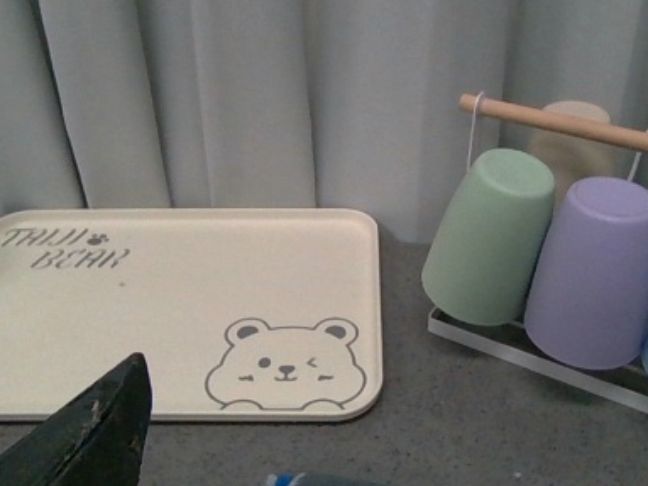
what depth is the surface at (207, 480) at
Answer:
about 42.7 cm
Find a cup rack and give the pixel.
Answer:
(626, 138)
